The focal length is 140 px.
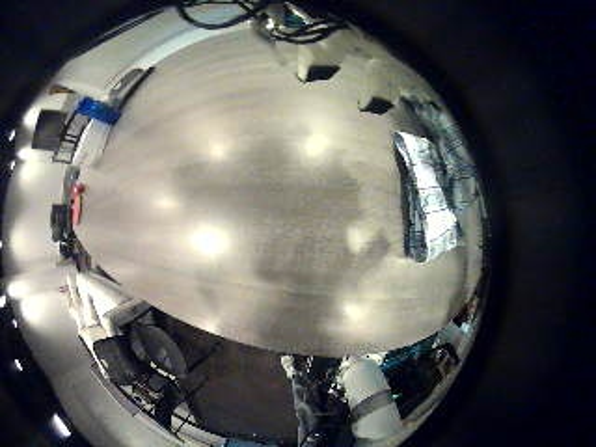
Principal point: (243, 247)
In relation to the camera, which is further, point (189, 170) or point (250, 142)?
point (189, 170)

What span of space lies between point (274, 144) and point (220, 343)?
4.702 feet

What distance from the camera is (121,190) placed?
0.258m

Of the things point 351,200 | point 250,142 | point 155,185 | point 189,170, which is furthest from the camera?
point 155,185

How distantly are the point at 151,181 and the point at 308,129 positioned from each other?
0.912 feet

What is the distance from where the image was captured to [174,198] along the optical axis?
0.207 m

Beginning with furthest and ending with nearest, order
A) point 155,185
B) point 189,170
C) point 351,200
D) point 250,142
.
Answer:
1. point 155,185
2. point 189,170
3. point 250,142
4. point 351,200

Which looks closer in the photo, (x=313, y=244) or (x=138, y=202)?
(x=313, y=244)

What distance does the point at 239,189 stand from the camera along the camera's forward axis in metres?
0.175

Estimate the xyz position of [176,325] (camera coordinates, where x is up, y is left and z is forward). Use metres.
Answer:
(-0.813, 0.699, 1.263)

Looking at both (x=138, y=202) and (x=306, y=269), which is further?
(x=138, y=202)

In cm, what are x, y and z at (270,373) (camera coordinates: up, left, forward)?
(-119.0, -26.9, 101.4)

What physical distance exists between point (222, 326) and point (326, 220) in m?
0.209

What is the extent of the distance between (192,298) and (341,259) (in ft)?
0.723

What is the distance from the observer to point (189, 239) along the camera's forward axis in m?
0.203

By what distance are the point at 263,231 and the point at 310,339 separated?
16.5 cm

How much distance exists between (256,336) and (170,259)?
18.2cm

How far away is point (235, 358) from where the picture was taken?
43.41 inches

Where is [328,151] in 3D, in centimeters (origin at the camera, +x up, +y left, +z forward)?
(12.3, -11.0, 13.7)

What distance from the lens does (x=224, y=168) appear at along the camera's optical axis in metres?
0.179

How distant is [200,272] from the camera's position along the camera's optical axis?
0.201 meters

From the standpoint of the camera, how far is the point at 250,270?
179 millimetres

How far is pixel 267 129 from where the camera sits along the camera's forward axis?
156mm
